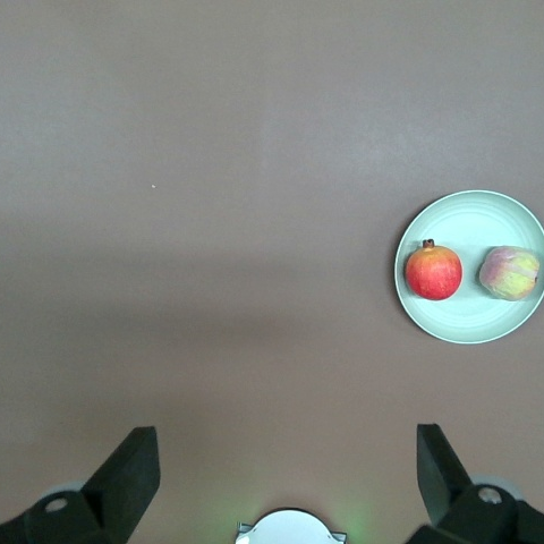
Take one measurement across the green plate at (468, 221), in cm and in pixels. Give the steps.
Real span ≈ 22.3 cm
Edge pixels: (472, 190), (472, 342)
Span in the image = 342 − 190 = 152 px
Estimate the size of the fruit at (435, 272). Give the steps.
Real span ≈ 7.6 cm
Edge pixels: (408, 259), (459, 284)
Span in the image = √((459 − 408)² + (284 − 259)²) = 57 px
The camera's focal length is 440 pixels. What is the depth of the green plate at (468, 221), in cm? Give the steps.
Distance = focal length × real span ÷ span in the image = 440 × 22.3 ÷ 152 = 64.6 cm
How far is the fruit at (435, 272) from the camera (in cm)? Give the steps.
Distance = focal length × real span ÷ span in the image = 440 × 7.6 ÷ 57 = 58.7 cm
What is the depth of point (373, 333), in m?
0.67
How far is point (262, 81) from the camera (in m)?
0.61
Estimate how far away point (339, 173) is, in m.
0.63
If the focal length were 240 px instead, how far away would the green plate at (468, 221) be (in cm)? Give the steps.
Distance = focal length × real span ÷ span in the image = 240 × 22.3 ÷ 152 = 35.2 cm
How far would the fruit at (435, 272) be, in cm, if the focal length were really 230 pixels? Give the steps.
Distance = focal length × real span ÷ span in the image = 230 × 7.6 ÷ 57 = 30.7 cm
